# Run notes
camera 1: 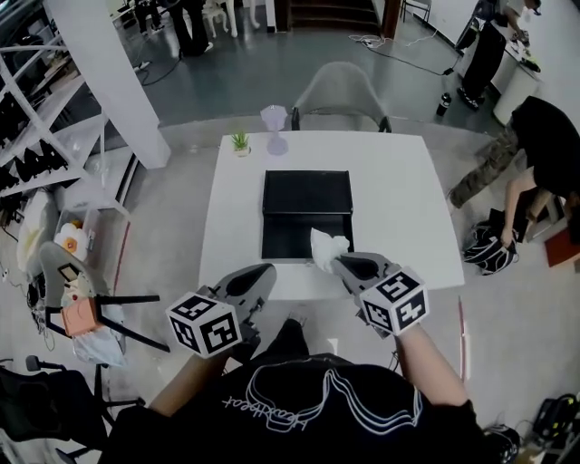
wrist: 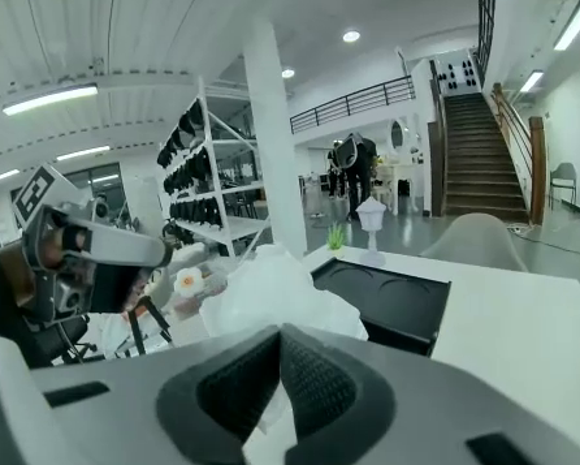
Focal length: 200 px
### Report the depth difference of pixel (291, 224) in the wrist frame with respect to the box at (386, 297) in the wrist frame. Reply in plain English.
About 1.50 m further away.

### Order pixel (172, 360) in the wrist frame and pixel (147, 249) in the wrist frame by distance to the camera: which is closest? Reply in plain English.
Pixel (172, 360) in the wrist frame is nearer.

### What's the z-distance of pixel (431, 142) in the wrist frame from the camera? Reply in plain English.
Estimated at 2.12 m.

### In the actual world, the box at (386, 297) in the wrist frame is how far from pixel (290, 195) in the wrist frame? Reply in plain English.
I'd say 1.49 m.

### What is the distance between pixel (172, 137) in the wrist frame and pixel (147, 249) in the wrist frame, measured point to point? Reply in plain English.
roughly 2.32 m

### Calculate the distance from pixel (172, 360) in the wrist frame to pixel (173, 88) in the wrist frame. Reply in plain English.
Roughly 3.33 m in a straight line.

